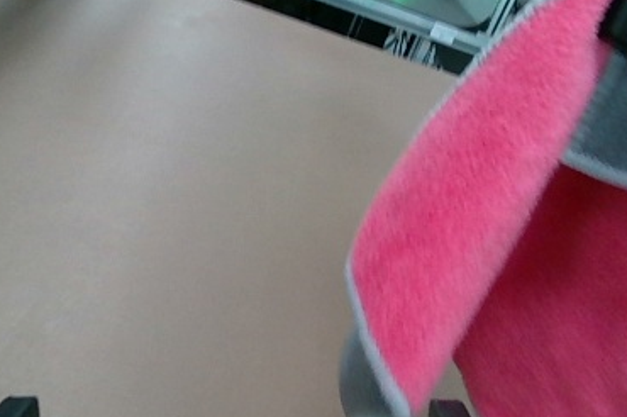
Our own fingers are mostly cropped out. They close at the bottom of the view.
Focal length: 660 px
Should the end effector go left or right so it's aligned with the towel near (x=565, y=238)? Right
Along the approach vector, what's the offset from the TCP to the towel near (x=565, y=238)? 13.7 cm
